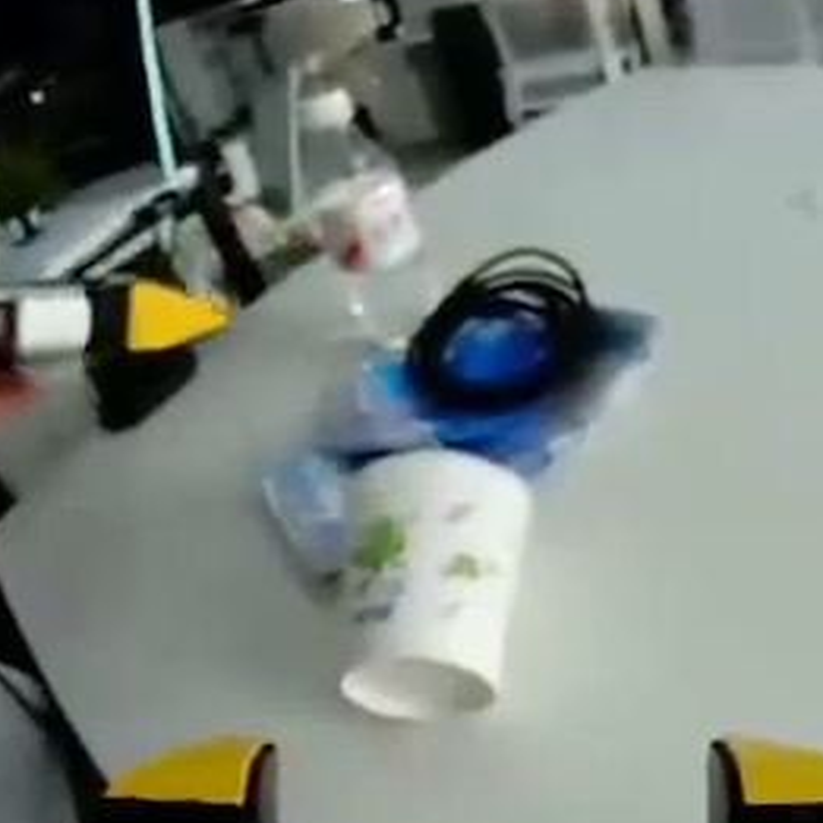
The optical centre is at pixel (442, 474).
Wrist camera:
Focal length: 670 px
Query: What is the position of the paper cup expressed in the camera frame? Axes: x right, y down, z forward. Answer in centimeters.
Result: (-1.3, 2.3, 23.0)
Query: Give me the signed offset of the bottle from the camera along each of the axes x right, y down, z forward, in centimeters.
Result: (-7.2, -16.2, 38.1)
